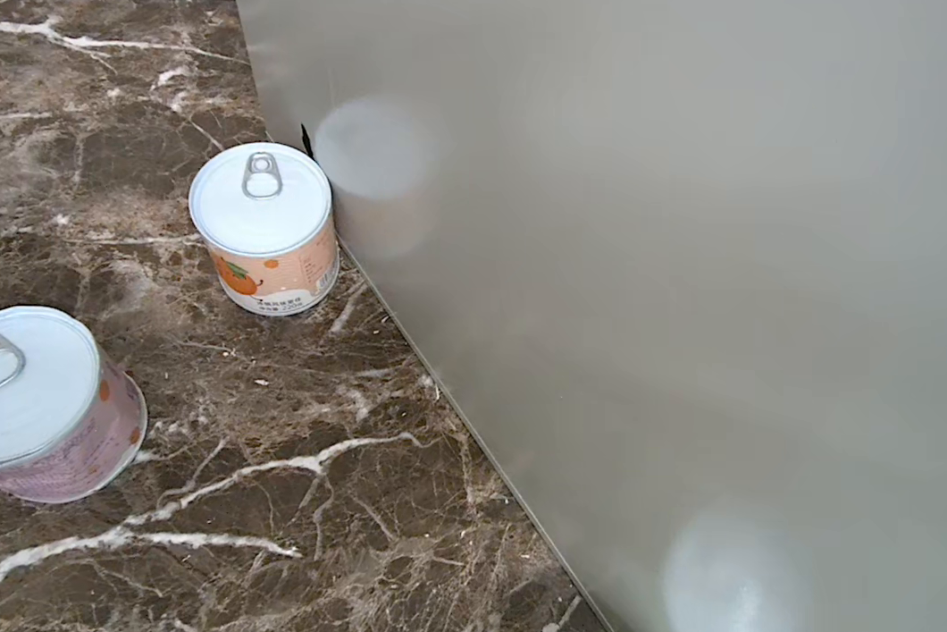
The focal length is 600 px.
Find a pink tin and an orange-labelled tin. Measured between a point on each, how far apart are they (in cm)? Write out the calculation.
Pink tin: at (22, 408), depth ≈ 27.2 cm
Orange-labelled tin: at (263, 222), depth ≈ 33.5 cm
Offset in the image plane ≈ 12.3 cm
Depth offset = 33.5 - 27.2 = 6.3 cm
Total distance = √(offset in the image plane² + depth offset²) = √(12.3² + 6.3²) = 13.8 cm
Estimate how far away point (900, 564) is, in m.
0.14
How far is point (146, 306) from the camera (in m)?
0.36
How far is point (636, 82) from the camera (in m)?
0.14
